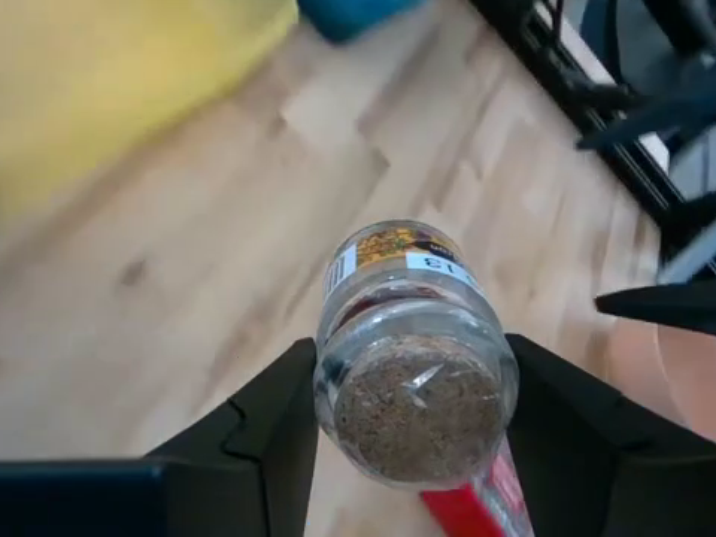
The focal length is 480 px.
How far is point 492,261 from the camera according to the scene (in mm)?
425

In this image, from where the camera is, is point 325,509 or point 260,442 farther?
point 325,509

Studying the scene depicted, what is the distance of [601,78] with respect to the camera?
65.4cm

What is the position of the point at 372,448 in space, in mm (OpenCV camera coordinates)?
(2, 31, 84)

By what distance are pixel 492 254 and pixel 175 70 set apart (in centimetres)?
28.8

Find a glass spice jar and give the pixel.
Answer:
(413, 366)

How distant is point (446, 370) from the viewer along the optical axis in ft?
0.26

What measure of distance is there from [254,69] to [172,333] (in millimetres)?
196

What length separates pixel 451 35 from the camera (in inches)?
19.57

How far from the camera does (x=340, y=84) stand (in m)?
0.39

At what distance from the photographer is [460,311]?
0.09 meters

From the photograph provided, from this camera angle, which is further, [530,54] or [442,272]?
[530,54]

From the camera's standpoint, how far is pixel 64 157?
10.03 inches

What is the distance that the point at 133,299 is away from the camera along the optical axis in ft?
0.83

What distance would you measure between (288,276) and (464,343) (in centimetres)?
23.5

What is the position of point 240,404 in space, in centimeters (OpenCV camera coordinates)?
(-1.8, 2.1, 7.3)

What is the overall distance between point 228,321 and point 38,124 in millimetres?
143

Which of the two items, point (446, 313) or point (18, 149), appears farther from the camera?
point (18, 149)
